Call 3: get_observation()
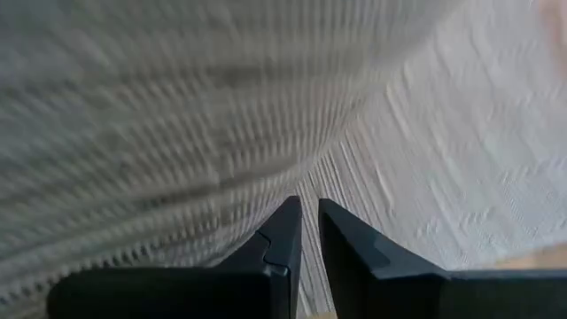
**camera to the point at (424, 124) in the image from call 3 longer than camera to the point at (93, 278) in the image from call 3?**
yes

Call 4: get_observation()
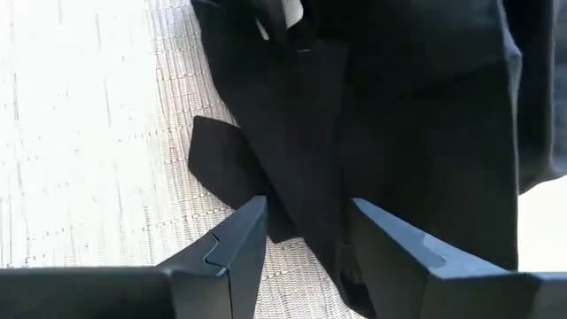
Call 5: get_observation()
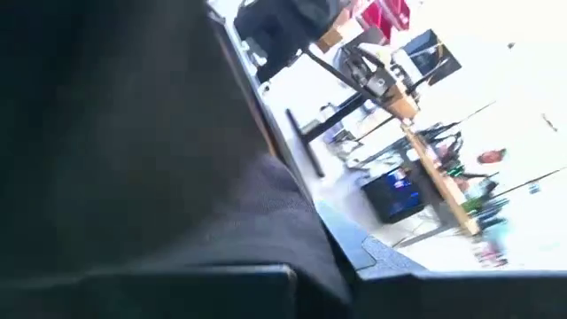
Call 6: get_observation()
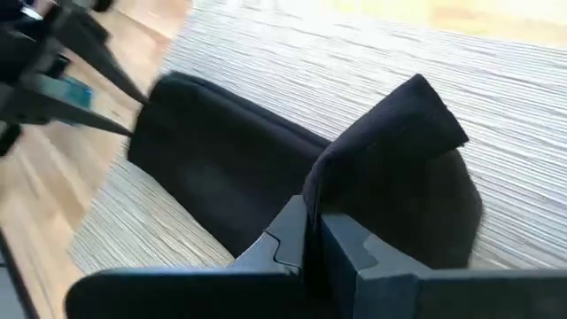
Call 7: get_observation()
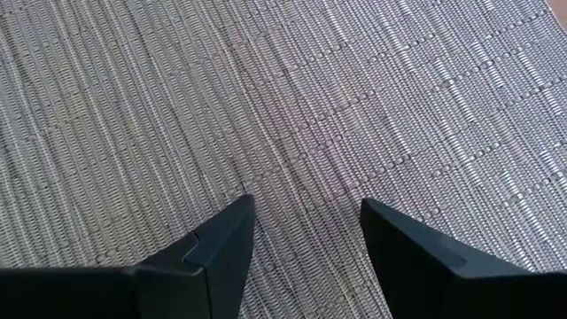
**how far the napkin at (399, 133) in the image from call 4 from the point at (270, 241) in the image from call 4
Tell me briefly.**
Around 9.6 centimeters, point to point.

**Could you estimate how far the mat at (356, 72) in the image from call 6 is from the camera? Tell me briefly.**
It's roughly 24.6 centimeters from the lens.

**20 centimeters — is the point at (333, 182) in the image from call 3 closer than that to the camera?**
yes

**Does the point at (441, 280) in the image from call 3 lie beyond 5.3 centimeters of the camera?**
no

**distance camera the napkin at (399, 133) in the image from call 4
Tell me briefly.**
Around 15.6 centimeters.

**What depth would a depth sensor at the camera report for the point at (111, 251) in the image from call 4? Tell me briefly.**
It's about 15.6 centimeters away.

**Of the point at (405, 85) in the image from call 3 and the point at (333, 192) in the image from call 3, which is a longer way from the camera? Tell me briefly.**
The point at (405, 85) in the image from call 3 is further away.

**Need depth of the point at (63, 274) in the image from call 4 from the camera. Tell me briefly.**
The depth is 3.4 centimeters.

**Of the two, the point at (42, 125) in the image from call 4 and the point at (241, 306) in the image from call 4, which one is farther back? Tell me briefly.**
Looks like the point at (42, 125) in the image from call 4.

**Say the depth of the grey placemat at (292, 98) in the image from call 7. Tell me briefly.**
Looks like 12.1 centimeters.

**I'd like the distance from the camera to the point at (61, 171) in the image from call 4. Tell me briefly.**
It's 16.3 centimeters away.

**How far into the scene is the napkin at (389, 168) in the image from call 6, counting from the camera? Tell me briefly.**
I'd estimate 10.6 centimeters.

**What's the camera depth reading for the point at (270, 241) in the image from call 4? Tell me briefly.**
That's 17.0 centimeters.

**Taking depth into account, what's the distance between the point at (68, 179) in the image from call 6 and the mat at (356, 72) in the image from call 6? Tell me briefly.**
About 40.4 centimeters, straight-line.

